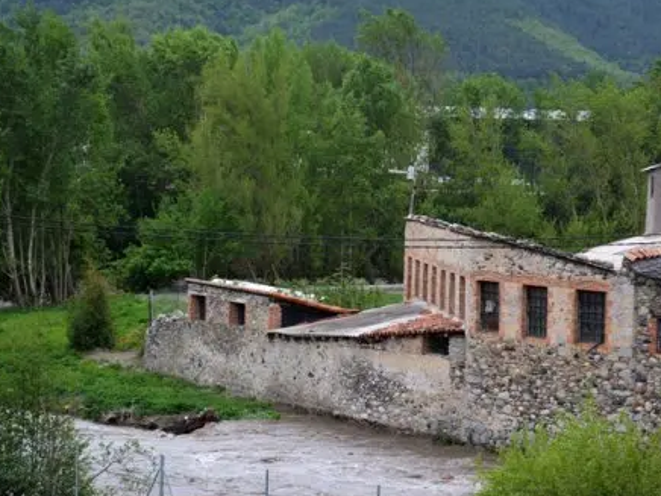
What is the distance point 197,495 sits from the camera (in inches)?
1287

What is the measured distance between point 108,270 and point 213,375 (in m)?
22.1

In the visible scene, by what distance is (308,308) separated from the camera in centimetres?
4695

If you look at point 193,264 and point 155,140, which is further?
point 155,140

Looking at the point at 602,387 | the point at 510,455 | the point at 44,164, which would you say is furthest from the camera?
the point at 44,164

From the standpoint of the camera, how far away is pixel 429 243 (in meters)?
44.5

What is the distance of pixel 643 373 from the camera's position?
35435mm

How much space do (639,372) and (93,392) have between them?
58.8 ft

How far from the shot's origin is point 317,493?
32.9m

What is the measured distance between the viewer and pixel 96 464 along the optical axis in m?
35.4

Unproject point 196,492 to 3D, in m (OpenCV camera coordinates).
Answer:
(-2.80, 5.09, 33.05)

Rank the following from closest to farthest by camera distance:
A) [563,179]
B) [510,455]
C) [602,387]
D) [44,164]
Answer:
[510,455]
[602,387]
[44,164]
[563,179]

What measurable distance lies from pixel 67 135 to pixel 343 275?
12.9 metres

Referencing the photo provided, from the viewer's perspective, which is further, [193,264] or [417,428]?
[193,264]

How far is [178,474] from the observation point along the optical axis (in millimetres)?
35128

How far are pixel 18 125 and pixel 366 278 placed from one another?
59.4 feet

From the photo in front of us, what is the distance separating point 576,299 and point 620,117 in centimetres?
4139

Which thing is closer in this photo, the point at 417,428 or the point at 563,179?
the point at 417,428

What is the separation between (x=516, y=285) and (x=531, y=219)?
116ft

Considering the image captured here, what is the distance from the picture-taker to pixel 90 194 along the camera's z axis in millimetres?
68795

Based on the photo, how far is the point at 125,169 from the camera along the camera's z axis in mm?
80138

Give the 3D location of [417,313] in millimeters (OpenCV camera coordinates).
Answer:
(2494, 1865, 45269)

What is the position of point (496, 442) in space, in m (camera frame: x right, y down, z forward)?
(4.01, 4.69, 38.15)
